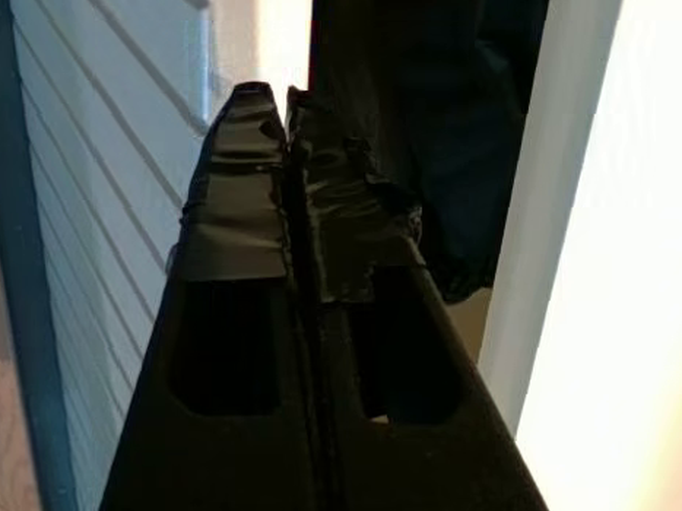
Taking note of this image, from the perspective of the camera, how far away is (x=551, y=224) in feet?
0.689

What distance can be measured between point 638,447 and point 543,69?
0.129 meters

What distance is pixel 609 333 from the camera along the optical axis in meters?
0.237

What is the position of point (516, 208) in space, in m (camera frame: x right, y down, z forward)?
(0.038, -0.011, 0.219)

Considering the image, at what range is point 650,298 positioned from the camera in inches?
9.31

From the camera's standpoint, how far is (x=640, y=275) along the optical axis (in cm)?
22.9

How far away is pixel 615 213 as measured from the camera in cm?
20.8

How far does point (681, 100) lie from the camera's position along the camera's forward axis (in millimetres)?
197

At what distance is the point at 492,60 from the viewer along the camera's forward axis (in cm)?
21.5

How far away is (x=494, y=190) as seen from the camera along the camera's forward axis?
23.8 centimetres

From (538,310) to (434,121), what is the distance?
5.1cm

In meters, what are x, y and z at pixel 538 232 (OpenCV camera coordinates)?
(0.042, -0.005, 0.215)

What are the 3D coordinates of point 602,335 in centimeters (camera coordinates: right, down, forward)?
(6.0, 1.8, 23.5)

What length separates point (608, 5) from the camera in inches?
6.96
